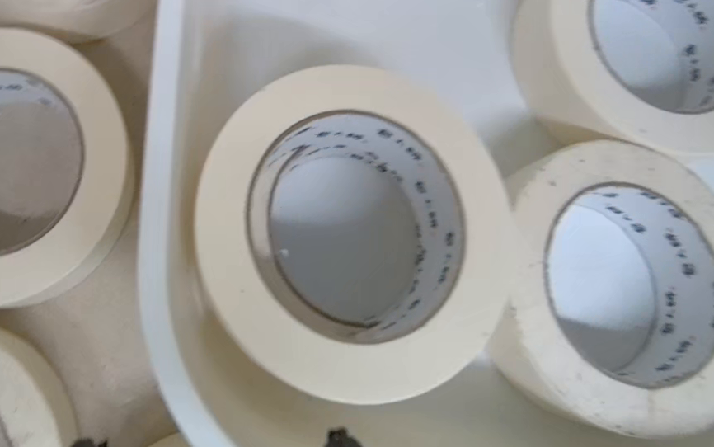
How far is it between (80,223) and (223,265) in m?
0.073

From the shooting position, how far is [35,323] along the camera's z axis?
23.6cm

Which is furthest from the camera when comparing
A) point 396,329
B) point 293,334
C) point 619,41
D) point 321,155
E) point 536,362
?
point 619,41

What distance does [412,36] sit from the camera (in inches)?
12.17

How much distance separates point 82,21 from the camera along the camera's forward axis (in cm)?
23.9

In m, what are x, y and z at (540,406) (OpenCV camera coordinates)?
(0.077, 0.075, 0.289)

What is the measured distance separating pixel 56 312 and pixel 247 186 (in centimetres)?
12.0

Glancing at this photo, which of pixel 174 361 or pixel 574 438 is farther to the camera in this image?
pixel 574 438

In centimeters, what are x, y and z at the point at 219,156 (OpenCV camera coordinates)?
(-5.1, -2.3, 19.6)

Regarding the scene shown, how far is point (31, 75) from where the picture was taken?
0.217 meters

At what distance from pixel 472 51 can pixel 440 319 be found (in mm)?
164

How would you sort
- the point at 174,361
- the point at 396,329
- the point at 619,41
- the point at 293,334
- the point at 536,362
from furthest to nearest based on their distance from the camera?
1. the point at 619,41
2. the point at 536,362
3. the point at 396,329
4. the point at 293,334
5. the point at 174,361

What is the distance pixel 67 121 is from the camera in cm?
25.1

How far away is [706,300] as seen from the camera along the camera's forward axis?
294mm

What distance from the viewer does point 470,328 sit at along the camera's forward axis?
21.3 centimetres

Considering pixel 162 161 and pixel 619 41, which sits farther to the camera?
pixel 619 41

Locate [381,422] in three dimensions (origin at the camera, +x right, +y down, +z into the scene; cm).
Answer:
(0.7, 8.0, 26.4)

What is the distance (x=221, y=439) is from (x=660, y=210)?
0.225 meters

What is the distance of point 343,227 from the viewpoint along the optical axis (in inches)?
11.05

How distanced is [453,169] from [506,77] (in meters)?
0.121

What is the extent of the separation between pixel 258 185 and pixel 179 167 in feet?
0.103

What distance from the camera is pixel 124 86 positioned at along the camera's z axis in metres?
0.262

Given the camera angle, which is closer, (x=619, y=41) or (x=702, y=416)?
(x=702, y=416)
